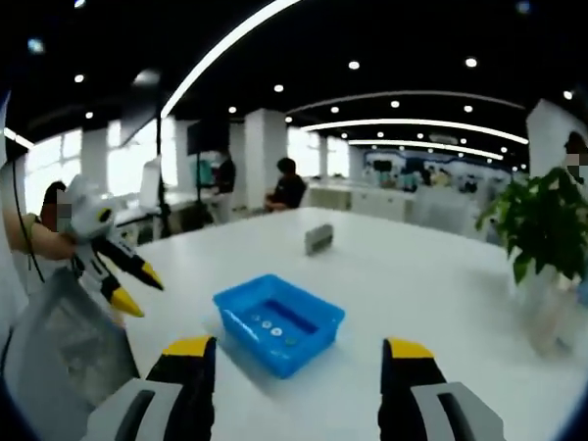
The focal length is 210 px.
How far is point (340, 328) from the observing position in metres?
0.292

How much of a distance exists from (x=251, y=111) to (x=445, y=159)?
4.803 meters

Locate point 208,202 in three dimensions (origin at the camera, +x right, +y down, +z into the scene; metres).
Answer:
(-0.930, -0.209, 2.128)

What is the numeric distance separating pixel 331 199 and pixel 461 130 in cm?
382.5

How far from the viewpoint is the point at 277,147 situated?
4126mm

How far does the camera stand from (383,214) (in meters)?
2.539

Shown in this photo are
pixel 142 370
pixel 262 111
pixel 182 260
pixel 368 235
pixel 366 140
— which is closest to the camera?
pixel 142 370

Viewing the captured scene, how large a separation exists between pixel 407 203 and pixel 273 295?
2.585m

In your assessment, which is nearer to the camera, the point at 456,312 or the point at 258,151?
the point at 456,312

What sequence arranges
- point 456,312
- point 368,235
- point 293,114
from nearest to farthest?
1. point 456,312
2. point 368,235
3. point 293,114

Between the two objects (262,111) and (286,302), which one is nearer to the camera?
(286,302)

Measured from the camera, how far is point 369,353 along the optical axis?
23.5cm

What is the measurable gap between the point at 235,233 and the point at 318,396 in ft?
2.286

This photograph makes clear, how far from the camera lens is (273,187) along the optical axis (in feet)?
13.967

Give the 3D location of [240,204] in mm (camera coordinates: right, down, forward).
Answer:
(-1252, -389, 4781)

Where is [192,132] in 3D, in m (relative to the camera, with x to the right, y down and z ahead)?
(-1.012, -0.900, 1.786)

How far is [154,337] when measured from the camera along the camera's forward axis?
23.9 centimetres

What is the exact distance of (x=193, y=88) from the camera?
2817 millimetres

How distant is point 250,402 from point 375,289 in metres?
0.333

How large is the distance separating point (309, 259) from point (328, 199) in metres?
3.319

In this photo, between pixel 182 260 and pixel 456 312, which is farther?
pixel 182 260

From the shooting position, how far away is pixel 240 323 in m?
0.228

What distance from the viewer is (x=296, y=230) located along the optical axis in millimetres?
838
